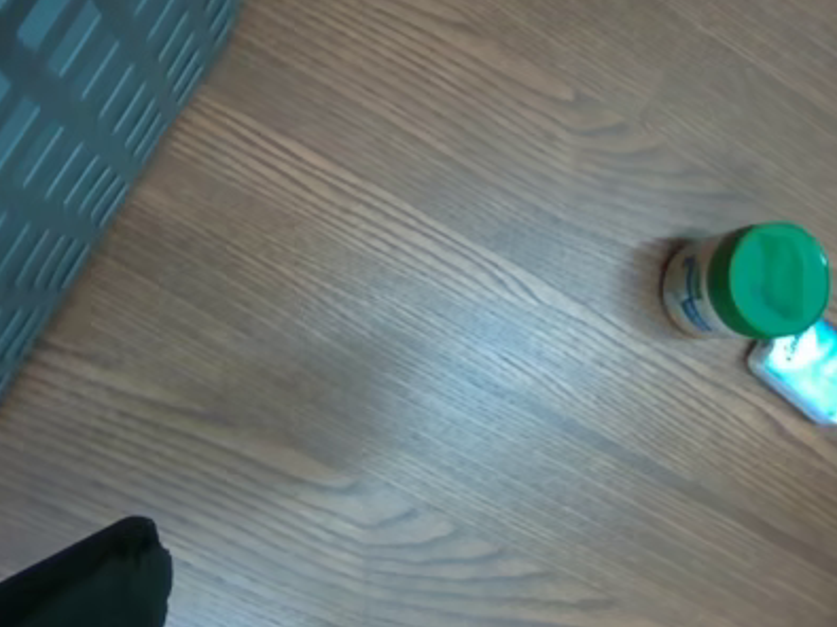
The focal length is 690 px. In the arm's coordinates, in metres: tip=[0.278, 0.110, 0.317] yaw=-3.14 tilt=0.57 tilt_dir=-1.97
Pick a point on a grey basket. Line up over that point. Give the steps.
Grey basket: pixel (20, 47)
Going straight down, the gripper lands at: (365, 407)
Gap right in the image ~ -0.109 m
Gap up in the image ~ 0.113 m
Image right, in the arm's axes = (cos(yaw), sin(yaw)) = (cos(-3.14), sin(-3.14)) = (-1.000, -0.002)
Image up, in the arm's axes = (-sin(yaw), cos(yaw)) = (0.002, -1.000)
Move = gap right * image right + gap up * image up = -0.109 * (-1.000, -0.002) + 0.113 * (0.002, -1.000) = (0.109, -0.113) m
Target = tip + move = (0.278, 0.110) + (0.109, -0.113) = (0.387, -0.003) m
Distance to move = sqrt(0.109**2 + (-0.113)**2) = 0.157 m
Lined up to begin with (within 0.02 m)? 0.157 >= 0.02, so no
